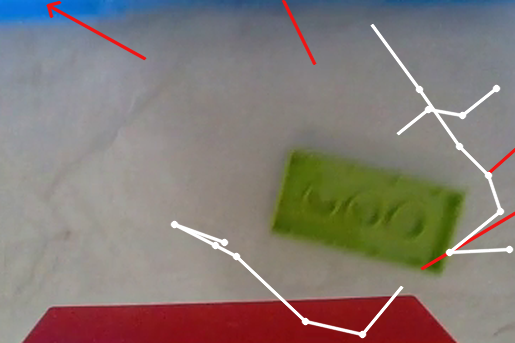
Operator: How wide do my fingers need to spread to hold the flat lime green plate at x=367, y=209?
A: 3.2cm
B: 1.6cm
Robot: A
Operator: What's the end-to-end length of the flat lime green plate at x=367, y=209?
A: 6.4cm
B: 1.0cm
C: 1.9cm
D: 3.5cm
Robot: A
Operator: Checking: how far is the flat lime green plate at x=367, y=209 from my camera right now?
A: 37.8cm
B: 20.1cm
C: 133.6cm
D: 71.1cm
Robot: B
